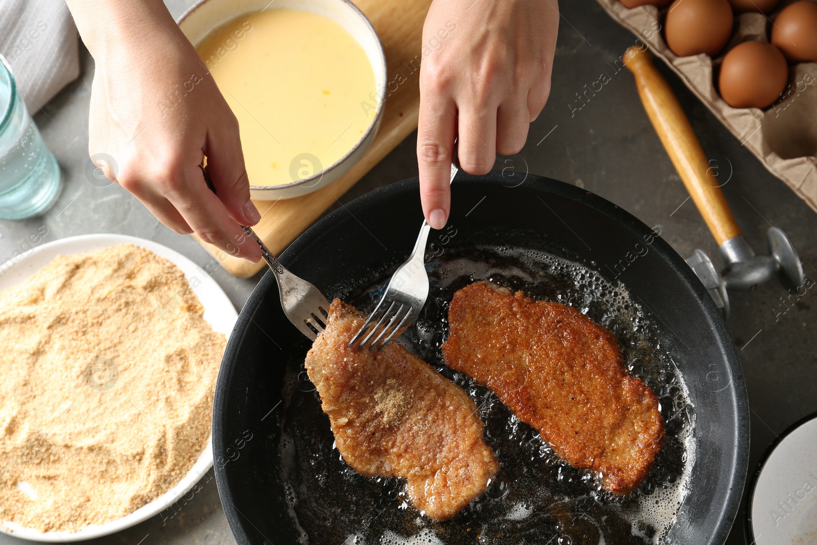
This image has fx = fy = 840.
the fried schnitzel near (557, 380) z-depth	0.47 m
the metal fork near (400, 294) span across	0.02 m
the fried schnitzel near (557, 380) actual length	0.14 m
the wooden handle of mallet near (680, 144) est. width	0.02 m
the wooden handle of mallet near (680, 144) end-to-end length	0.13 m
